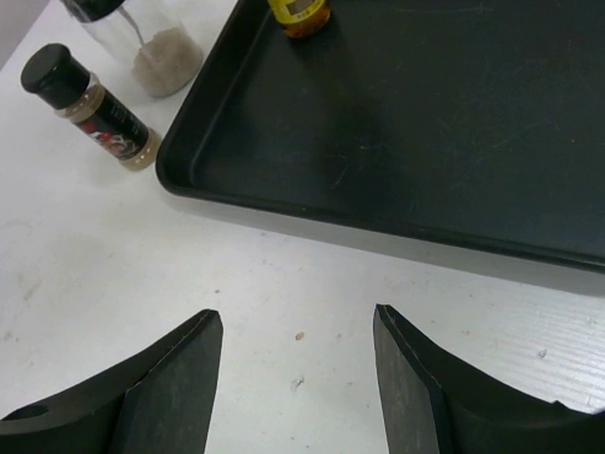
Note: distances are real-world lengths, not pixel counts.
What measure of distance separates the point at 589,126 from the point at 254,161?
0.216 m

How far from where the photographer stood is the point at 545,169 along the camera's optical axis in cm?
26.6

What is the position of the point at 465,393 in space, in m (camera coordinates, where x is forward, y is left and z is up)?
(0.078, -0.027, -0.028)

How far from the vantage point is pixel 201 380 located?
12.4 centimetres

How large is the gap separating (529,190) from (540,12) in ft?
0.441

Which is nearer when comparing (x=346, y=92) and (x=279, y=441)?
(x=279, y=441)

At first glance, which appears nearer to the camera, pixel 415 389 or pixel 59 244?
pixel 415 389

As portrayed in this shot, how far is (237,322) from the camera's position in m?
0.304

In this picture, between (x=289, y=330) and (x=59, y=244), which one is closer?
(x=289, y=330)

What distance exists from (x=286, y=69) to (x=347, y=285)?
197mm

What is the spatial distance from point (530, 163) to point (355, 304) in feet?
0.418

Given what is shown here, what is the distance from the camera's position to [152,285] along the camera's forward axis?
1.137ft

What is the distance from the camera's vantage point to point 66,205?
16.94 inches

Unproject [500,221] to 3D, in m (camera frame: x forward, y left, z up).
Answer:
(0.263, -0.109, 0.003)

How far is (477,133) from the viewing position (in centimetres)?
29.4

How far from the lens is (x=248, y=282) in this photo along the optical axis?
31.4 centimetres

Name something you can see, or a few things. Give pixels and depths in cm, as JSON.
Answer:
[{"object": "cream-filled jar", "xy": [129, 21], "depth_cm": 38.1}, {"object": "red-labelled shaker", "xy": [96, 109], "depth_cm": 35.5}, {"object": "black tray", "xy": [446, 129], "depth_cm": 30.5}]

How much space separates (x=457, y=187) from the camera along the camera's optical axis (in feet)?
0.929
